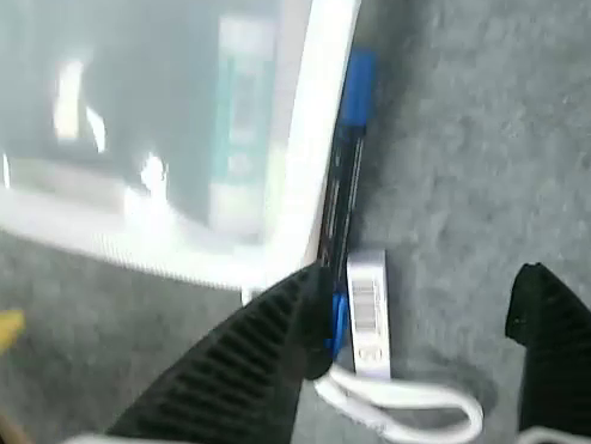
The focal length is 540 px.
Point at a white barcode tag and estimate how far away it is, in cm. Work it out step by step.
Position in the image: (370, 315)
Endpoints: (351, 314), (388, 312)
Apparent size = sqrt((388 - 351)^2 + (314 - 312)^2) = 37 px
Actual size ≈ 1.6 cm
Depth = focal length * actual size / apparent size = 540 * 1.6 / 37 = 23.4 cm
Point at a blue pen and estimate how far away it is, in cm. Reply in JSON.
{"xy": [355, 107], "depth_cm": 19.4}
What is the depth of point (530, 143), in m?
0.199
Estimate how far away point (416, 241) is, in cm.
21.8
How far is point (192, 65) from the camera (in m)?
0.193
